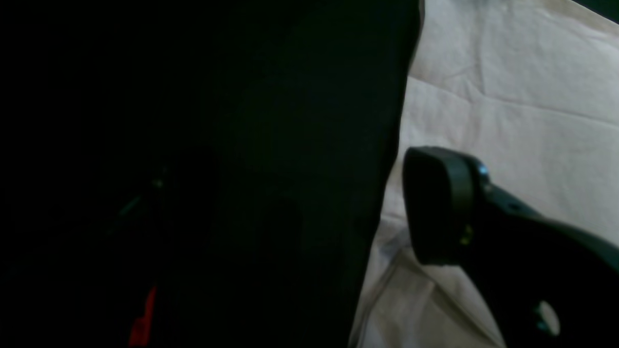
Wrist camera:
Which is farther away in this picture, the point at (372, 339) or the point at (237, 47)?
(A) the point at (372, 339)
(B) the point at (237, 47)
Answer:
(B)
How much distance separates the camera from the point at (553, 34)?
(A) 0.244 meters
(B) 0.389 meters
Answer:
(A)
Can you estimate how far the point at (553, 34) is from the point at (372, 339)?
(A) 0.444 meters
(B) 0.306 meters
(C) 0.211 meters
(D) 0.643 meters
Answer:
(B)
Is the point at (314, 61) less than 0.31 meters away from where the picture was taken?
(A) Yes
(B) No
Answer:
(A)
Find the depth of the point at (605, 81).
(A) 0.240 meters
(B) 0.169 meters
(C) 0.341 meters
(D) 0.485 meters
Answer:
(A)
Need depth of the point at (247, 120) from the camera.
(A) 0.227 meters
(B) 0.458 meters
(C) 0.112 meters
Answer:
(A)
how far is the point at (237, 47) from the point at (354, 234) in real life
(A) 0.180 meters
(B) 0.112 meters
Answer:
(A)
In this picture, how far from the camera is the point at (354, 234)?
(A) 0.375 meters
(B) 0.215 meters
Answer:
(B)
